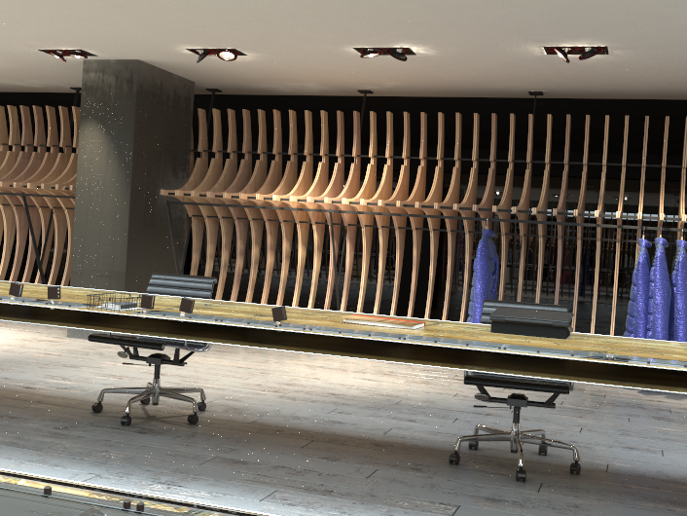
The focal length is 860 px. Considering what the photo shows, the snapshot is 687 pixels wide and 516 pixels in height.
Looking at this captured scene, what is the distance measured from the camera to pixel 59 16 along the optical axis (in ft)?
22.7

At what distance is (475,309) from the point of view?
7.67 meters

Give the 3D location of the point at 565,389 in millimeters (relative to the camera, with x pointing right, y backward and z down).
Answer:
(1101, -4237, 652)

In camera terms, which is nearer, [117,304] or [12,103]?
[117,304]

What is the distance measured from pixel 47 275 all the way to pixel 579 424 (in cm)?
1507

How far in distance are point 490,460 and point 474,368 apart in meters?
1.44

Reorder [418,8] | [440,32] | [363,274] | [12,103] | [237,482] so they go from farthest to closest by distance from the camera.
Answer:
[12,103] > [363,274] > [440,32] > [418,8] > [237,482]

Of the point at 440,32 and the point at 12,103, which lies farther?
the point at 12,103

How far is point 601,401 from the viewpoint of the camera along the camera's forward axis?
679 cm

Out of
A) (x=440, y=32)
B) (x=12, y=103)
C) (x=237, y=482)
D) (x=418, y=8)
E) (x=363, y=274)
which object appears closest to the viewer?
(x=237, y=482)

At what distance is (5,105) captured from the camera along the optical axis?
44.6 feet

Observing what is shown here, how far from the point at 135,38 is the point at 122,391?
11.6 ft

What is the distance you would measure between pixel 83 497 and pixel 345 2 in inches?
203

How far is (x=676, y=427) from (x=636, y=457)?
113 centimetres

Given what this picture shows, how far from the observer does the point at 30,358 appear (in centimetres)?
723

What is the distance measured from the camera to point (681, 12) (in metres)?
5.58

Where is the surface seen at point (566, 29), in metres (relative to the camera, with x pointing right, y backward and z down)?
(1.62, -6.22, -1.66)

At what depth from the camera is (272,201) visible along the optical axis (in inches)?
353

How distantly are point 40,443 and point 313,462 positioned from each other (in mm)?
1412

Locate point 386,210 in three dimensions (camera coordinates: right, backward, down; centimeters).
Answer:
(46, -906, -50)

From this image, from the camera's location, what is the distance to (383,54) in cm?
747

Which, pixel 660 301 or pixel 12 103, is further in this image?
pixel 12 103

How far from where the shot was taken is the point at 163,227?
9.13 m
